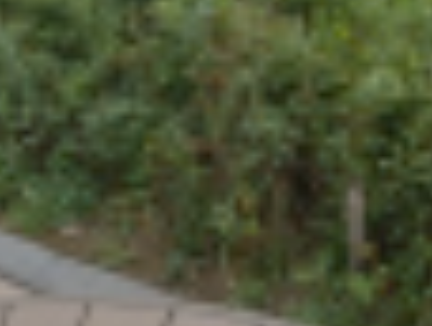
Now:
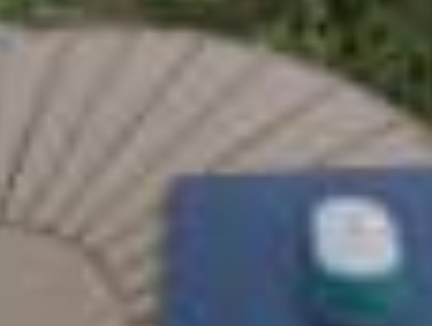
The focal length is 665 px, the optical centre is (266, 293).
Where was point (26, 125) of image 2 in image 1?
out of view
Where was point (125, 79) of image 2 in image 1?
out of view
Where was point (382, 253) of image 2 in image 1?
out of view
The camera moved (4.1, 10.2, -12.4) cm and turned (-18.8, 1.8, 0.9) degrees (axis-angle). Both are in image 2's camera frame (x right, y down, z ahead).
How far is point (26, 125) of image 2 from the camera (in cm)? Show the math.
Match in image 1: out of view, so can't triangulate
Depth by eye ≈ 53.1 cm
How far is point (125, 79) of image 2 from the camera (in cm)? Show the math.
Match in image 1: out of view, so can't triangulate
Depth by eye ≈ 56.9 cm
